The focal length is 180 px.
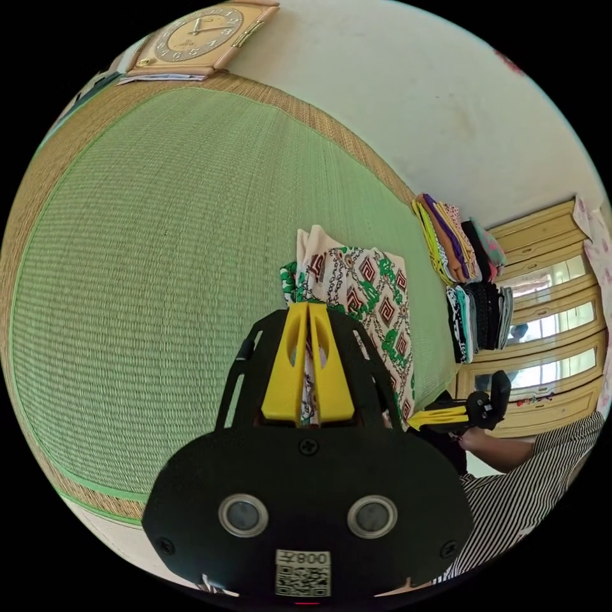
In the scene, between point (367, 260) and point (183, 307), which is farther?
point (367, 260)

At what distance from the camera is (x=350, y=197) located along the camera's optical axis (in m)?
0.42

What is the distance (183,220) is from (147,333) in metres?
0.15

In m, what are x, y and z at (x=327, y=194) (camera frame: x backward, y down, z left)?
(-0.369, -0.276, -0.045)

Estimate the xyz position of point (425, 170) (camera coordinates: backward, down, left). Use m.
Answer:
(-0.760, -0.874, -0.724)

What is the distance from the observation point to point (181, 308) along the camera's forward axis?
0.572ft

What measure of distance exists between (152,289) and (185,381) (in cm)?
11.0

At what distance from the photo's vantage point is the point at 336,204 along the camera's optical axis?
0.38m

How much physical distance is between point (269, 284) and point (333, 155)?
0.51m

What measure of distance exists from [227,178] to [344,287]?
0.896ft

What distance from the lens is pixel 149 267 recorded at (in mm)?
156

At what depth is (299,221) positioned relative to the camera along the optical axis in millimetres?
301

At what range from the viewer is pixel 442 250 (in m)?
0.76

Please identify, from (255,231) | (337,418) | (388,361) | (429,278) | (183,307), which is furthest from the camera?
(429,278)

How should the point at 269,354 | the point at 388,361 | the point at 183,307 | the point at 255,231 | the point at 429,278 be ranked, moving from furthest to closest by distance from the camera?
the point at 429,278 → the point at 388,361 → the point at 255,231 → the point at 183,307 → the point at 269,354

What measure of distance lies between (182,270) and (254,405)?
0.20 metres

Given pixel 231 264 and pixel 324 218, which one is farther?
pixel 324 218

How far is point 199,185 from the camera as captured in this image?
0.20 metres

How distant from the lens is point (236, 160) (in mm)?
245

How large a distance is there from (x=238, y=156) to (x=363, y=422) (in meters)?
0.41

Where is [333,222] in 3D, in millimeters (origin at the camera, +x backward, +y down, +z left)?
(-356, -192, -52)

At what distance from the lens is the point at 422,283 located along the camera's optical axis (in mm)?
618

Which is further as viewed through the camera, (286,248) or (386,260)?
(386,260)
